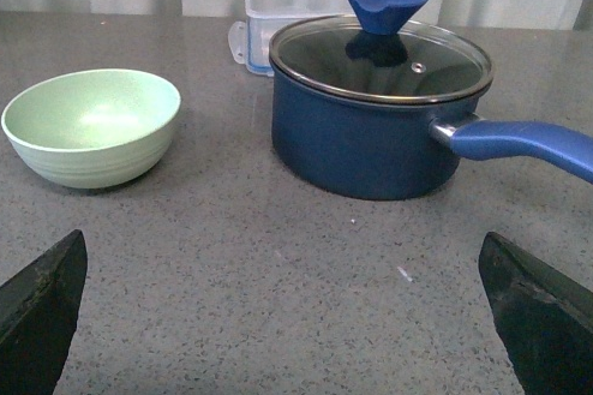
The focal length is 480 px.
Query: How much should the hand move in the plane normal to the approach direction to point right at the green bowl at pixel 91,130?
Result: 14 centimetres to the left, 14 centimetres down
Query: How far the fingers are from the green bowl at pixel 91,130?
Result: Around 35 centimetres
